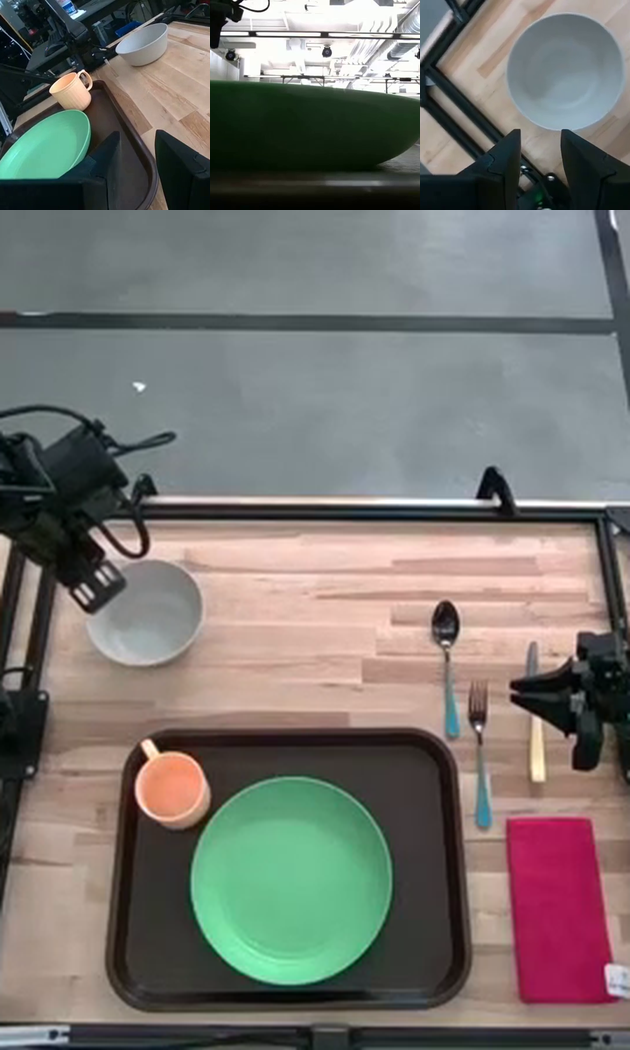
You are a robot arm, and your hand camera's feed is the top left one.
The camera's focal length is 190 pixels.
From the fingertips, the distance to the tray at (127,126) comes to 26.5cm.
